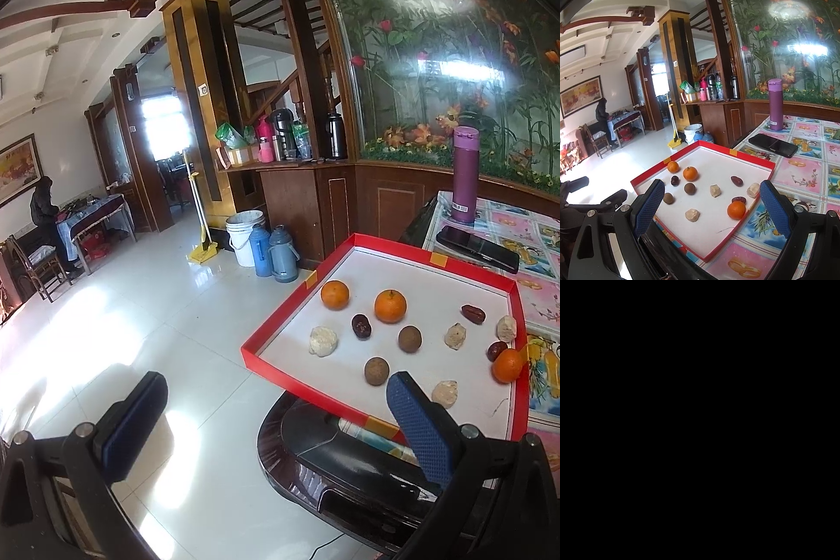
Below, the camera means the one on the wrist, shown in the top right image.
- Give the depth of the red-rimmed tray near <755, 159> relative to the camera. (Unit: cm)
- Depth: 31.6 cm.
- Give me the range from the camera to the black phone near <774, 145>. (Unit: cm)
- The black phone near <774, 145> sits about 38.4 cm away.
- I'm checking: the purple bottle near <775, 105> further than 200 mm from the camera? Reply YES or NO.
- YES.
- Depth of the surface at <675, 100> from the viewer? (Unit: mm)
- The depth is 2314 mm.
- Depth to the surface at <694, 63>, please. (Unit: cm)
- It's 206.7 cm away.
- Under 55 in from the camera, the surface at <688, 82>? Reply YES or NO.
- NO.
